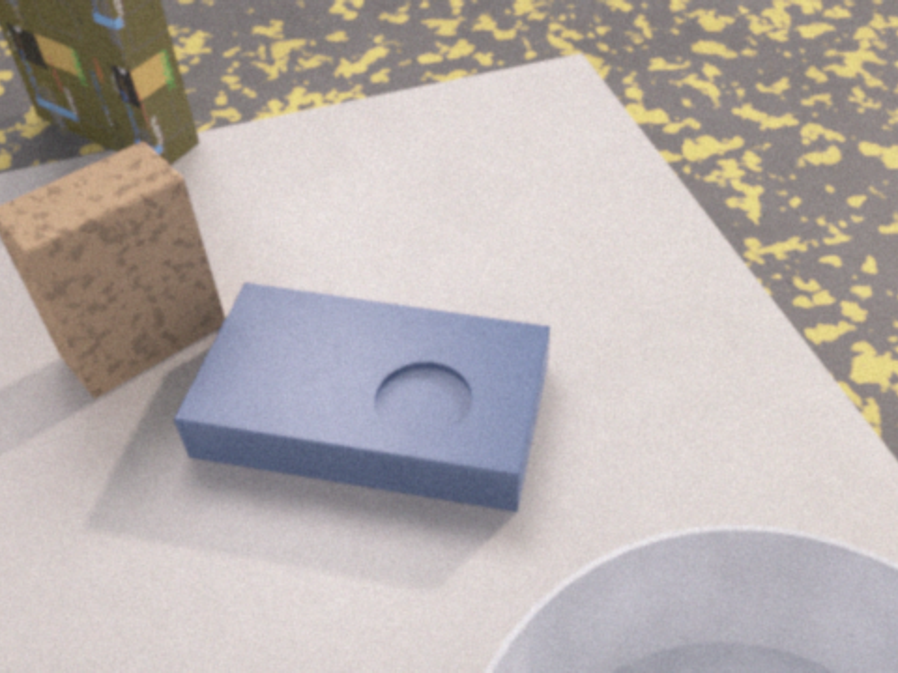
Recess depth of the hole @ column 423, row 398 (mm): 3mm
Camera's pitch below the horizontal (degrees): 48°
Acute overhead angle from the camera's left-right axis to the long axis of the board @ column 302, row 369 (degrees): 13°
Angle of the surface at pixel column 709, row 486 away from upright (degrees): 90°
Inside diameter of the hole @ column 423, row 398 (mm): 28mm
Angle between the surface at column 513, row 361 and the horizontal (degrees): 0°
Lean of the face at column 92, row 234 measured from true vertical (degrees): 1°
